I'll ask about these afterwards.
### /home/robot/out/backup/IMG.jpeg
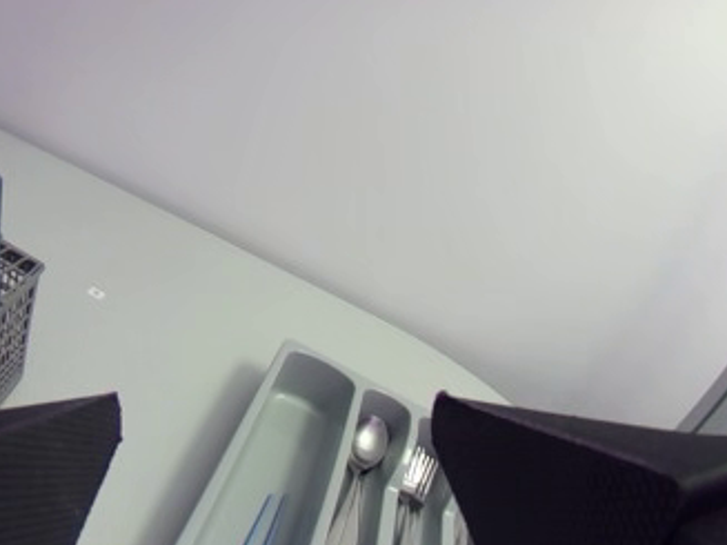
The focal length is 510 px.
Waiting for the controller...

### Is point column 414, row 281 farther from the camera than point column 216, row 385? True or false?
True

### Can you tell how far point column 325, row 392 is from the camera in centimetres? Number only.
50.3

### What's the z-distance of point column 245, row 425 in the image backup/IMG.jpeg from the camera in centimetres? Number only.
37.4

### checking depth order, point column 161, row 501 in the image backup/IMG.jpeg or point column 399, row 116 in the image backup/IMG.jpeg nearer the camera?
point column 161, row 501 in the image backup/IMG.jpeg

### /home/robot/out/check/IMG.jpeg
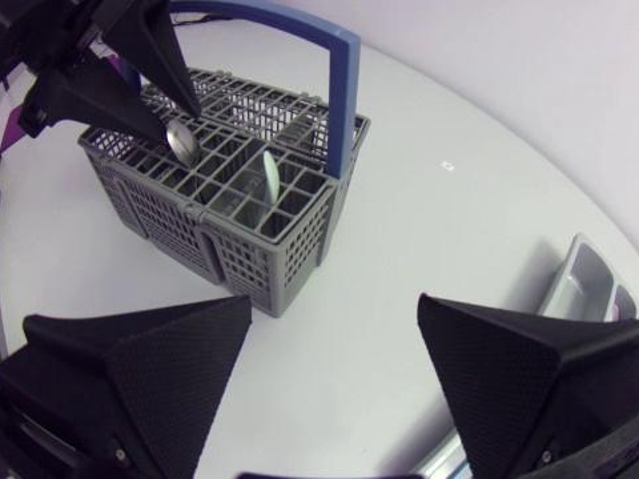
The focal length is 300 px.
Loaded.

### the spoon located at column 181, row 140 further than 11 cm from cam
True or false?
True

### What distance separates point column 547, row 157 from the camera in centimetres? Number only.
48.5

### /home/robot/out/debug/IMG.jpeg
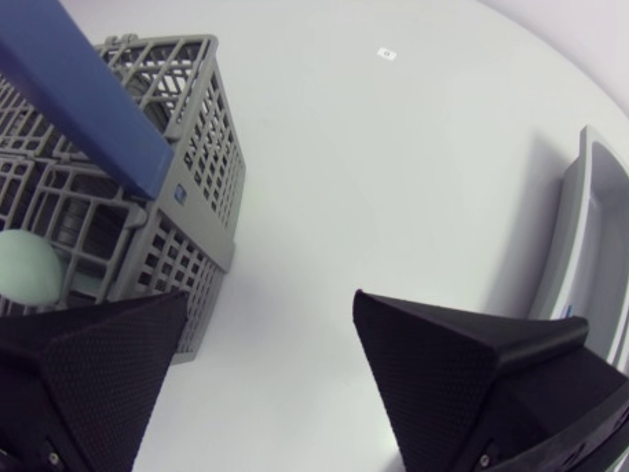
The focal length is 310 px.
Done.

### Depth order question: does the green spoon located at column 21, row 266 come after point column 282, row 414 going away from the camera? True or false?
False

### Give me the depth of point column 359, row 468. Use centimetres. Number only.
16.1

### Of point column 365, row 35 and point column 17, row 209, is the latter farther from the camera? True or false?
False

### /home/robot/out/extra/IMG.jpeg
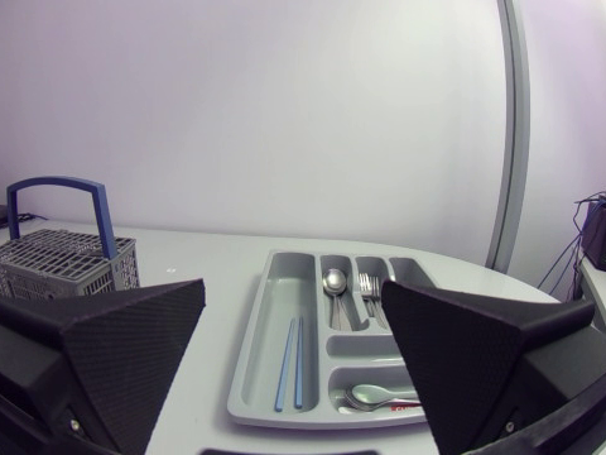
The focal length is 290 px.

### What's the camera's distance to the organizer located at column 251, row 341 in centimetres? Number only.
29.6

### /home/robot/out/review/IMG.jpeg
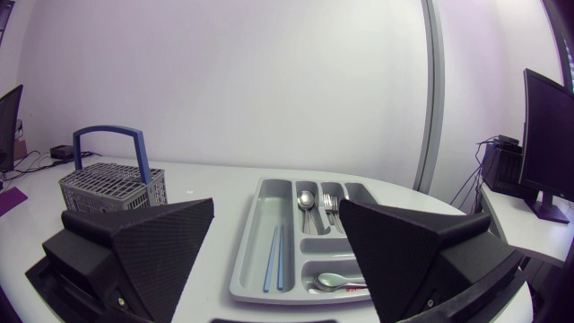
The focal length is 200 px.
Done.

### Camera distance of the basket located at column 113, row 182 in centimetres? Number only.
26.8

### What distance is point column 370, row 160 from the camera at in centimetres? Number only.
82.8

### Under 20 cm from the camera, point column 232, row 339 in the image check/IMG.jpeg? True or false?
True

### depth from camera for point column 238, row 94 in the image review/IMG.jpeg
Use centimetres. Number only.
75.8

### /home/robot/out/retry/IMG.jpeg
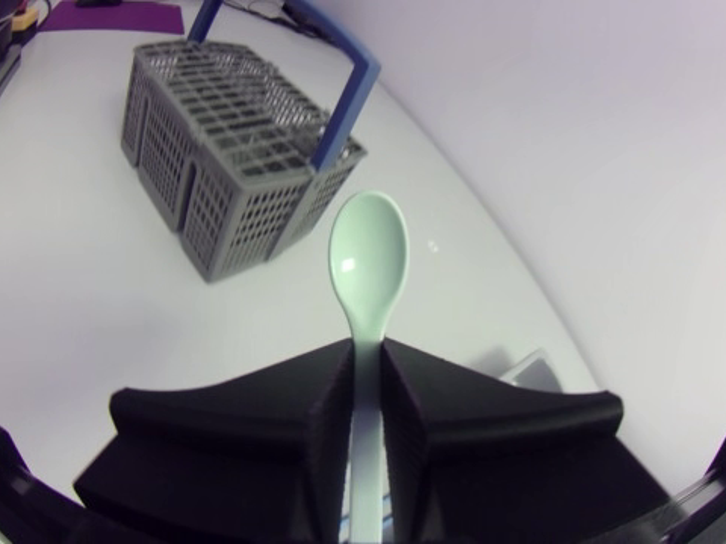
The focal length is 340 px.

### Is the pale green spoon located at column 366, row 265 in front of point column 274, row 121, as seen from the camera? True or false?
True

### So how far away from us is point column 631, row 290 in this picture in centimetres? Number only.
50.0

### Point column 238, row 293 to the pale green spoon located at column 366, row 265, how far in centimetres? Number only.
21.5

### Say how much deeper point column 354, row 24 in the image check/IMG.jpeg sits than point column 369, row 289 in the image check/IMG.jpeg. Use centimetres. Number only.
38.3

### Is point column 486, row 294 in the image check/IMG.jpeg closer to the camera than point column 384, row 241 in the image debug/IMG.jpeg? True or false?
False

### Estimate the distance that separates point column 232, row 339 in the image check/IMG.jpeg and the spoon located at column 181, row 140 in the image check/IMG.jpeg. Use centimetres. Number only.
13.3

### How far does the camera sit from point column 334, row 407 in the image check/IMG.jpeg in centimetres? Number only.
21.5

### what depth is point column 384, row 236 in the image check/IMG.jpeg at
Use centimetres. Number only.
31.8

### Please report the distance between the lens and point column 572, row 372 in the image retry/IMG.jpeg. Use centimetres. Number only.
51.2

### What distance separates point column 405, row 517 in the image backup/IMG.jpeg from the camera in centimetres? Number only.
43.8

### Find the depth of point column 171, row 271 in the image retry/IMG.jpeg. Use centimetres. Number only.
26.4

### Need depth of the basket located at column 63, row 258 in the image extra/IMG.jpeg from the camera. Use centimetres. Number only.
26.2

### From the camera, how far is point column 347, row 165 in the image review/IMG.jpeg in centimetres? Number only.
83.1

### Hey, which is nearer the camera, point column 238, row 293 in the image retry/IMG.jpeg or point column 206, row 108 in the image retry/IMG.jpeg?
point column 206, row 108 in the image retry/IMG.jpeg

